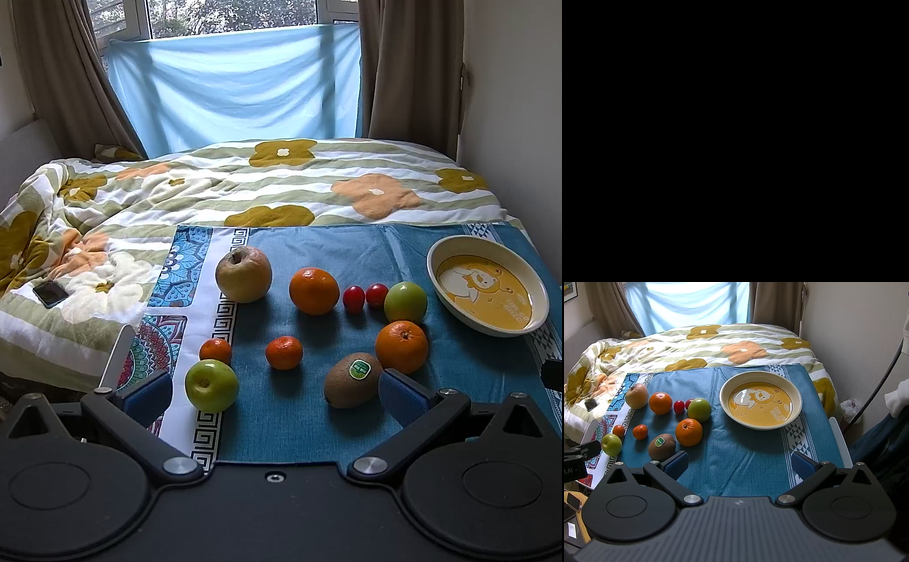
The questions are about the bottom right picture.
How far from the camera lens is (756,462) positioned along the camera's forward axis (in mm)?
310

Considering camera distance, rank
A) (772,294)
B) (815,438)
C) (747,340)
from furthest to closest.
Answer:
(772,294) → (747,340) → (815,438)

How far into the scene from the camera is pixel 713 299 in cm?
131.9

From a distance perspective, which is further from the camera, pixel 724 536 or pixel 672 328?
pixel 672 328

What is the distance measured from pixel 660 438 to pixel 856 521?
33.2cm

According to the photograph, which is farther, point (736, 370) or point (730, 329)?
point (730, 329)

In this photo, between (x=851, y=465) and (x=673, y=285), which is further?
(x=673, y=285)

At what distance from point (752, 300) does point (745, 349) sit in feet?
2.472

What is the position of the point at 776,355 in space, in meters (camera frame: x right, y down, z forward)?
(0.239, -0.375, 0.946)

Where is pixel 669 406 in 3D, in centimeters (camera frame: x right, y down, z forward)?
(-17.5, -2.2, 37.9)

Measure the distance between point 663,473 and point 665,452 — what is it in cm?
24.6

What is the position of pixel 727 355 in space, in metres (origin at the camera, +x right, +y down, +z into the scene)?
(-0.069, -0.365, 0.934)

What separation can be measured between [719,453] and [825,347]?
1.171 meters

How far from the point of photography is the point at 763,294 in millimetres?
1162

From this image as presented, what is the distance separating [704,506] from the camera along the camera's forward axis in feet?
0.173

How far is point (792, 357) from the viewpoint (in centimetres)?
90.7

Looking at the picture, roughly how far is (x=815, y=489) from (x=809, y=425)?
331 millimetres

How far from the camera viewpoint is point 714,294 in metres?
1.284

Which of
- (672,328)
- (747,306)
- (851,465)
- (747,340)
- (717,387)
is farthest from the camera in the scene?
(672,328)

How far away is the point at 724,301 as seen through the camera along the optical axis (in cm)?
135.7

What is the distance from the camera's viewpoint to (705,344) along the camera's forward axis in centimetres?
103.5

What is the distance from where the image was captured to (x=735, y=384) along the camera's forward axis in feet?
1.443

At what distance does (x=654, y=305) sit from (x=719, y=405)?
5.439 feet
